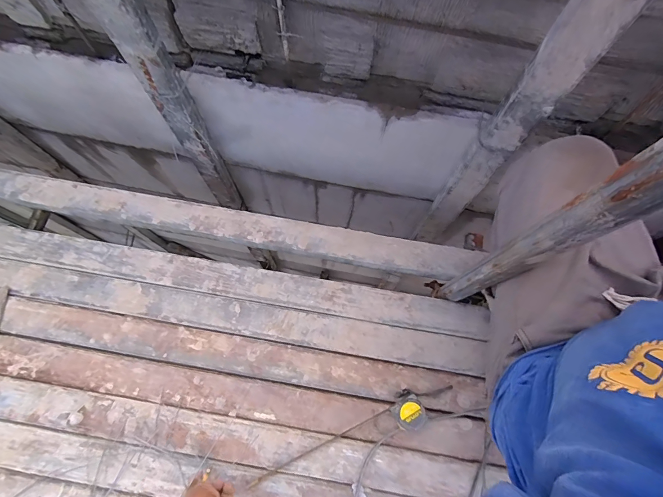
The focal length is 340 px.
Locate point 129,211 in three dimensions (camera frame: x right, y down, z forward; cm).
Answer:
(-50.4, -9.2, 85.2)

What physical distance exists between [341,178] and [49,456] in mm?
952

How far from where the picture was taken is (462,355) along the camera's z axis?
76.4 cm

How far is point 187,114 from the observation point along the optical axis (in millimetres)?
859

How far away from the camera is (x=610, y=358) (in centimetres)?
28.5

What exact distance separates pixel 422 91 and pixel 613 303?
0.594 m

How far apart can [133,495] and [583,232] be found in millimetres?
866

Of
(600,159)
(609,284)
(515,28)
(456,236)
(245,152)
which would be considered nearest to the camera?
(609,284)

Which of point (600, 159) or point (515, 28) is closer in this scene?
point (600, 159)

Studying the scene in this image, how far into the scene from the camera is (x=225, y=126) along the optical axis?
0.944 meters

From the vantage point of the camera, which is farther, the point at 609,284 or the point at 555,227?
the point at 609,284

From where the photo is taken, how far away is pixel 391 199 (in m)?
1.153

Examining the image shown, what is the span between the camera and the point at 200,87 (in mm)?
819

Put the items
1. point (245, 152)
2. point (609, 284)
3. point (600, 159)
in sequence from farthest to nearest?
point (245, 152)
point (600, 159)
point (609, 284)

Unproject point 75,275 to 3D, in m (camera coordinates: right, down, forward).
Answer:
(-0.602, 0.064, 0.805)

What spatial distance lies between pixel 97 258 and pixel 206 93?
0.476 metres

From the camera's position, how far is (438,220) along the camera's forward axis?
112.2 centimetres

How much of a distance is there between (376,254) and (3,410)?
857 mm

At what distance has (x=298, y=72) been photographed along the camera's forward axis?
0.834 metres

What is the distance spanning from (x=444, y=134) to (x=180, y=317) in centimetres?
73.6

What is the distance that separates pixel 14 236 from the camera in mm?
830

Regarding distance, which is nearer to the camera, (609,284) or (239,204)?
(609,284)

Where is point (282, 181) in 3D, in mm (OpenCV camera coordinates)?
(-170, -234, 1193)
